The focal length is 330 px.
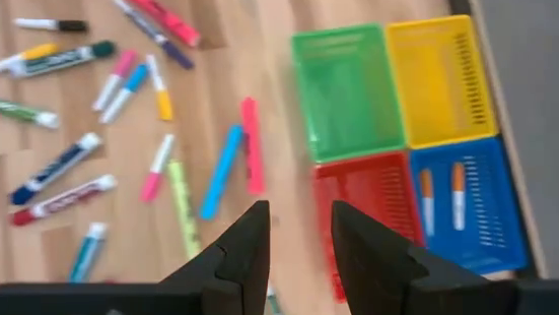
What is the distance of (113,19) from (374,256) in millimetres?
460

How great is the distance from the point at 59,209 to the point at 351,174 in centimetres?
36.2

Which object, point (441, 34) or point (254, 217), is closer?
point (254, 217)

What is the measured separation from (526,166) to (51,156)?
62.5 cm

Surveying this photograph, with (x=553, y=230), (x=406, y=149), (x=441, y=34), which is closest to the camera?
(x=406, y=149)

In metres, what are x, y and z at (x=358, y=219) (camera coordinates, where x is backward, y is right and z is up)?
(-0.089, 0.021, -0.017)

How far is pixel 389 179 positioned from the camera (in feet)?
1.37

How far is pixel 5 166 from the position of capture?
1.252 ft

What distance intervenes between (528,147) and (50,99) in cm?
63.9

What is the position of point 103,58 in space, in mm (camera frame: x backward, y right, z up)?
(-407, -223, 125)

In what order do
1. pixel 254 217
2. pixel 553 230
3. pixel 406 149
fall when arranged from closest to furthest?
pixel 254 217 → pixel 406 149 → pixel 553 230

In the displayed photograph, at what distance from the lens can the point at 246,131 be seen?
40.6 cm

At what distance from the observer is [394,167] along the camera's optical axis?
0.40 m

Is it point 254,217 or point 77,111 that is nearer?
point 254,217

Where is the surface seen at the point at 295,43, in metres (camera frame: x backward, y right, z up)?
(-0.382, 0.019, 0.133)

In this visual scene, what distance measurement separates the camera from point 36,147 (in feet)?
1.27

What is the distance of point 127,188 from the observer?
396 mm

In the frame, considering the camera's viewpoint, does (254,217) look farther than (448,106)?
No

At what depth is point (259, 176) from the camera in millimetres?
402

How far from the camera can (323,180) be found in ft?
1.39

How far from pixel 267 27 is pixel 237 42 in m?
0.04

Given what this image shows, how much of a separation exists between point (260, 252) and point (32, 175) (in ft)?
1.39

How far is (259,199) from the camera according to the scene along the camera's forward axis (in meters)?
0.42
